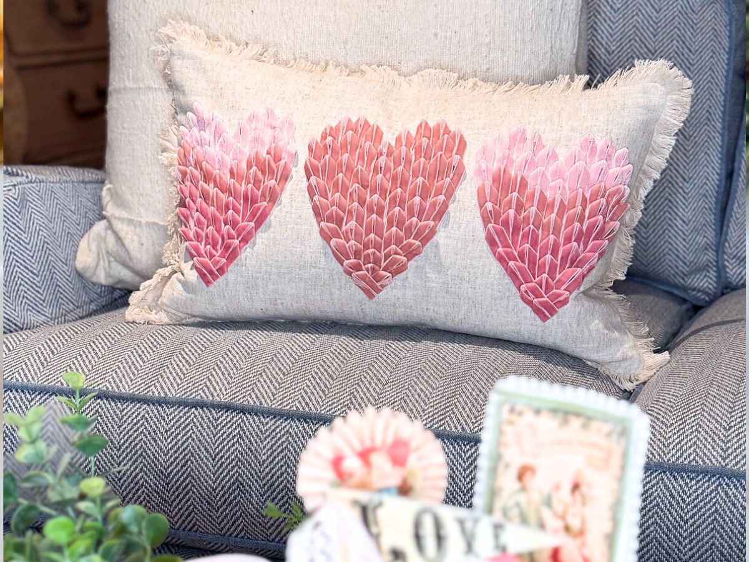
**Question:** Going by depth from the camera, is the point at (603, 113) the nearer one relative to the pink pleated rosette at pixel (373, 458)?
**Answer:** No

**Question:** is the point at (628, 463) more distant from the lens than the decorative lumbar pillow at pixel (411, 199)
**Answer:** No

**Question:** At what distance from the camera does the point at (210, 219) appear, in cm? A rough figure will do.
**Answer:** 118 cm

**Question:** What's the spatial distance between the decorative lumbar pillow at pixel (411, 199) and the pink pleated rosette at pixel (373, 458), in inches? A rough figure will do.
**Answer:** 17 in

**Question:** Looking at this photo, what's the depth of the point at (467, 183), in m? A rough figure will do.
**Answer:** 1.12 m

